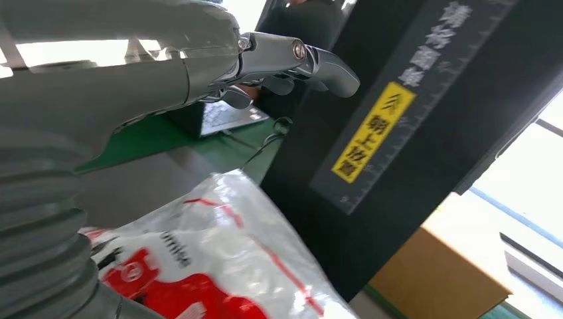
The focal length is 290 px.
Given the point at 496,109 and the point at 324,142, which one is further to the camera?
the point at 324,142

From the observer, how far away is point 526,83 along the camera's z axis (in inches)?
7.27

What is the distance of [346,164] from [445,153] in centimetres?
8.4

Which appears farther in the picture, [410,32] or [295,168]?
[295,168]

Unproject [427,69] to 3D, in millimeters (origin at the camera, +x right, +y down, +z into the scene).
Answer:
(109, -70, 214)

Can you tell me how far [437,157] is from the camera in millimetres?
226

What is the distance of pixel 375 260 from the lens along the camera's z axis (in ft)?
0.91

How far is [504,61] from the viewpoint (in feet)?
0.62

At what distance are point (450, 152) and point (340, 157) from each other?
91 mm

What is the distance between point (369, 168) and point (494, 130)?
97 mm

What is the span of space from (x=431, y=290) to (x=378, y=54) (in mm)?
264

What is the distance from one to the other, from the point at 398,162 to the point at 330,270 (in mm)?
142

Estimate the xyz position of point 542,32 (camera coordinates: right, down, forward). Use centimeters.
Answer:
(16.0, -8.0, 17.5)

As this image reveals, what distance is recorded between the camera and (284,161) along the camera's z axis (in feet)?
1.02

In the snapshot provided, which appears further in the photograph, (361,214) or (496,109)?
(361,214)

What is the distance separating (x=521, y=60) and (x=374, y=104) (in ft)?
0.32

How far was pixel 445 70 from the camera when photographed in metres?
0.21

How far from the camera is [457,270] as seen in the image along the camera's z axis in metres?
0.30

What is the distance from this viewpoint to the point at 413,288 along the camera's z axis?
331 mm

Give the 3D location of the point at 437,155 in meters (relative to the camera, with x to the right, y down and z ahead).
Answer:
(0.122, -0.005, 0.226)

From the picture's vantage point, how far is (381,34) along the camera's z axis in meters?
0.23
